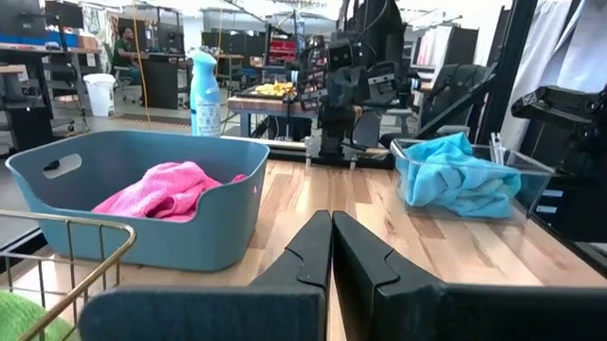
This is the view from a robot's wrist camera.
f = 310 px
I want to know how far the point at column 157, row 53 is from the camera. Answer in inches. 202 inches.
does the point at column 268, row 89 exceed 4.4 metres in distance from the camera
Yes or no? No.
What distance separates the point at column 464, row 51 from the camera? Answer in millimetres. 4142 millimetres.
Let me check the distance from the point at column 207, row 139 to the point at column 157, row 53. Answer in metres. 5.55 metres.
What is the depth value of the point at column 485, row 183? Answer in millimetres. 510 millimetres.
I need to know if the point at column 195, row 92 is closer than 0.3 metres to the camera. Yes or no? No.
